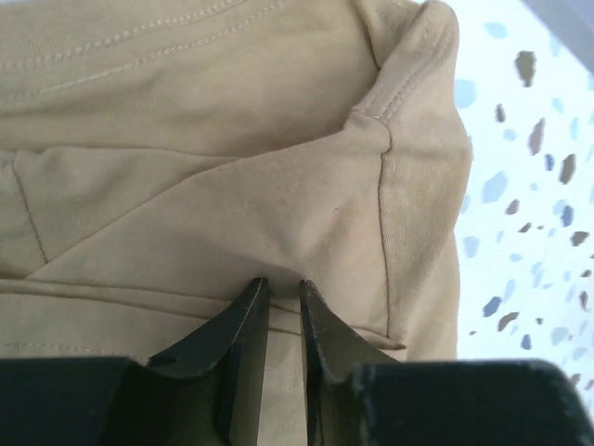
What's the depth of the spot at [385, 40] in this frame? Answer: 14.4 cm
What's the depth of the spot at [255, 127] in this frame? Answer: 13.4 cm
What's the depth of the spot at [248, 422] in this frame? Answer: 8.6 cm
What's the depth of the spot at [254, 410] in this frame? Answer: 9.9 cm
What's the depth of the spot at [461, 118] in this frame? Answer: 17.8 cm
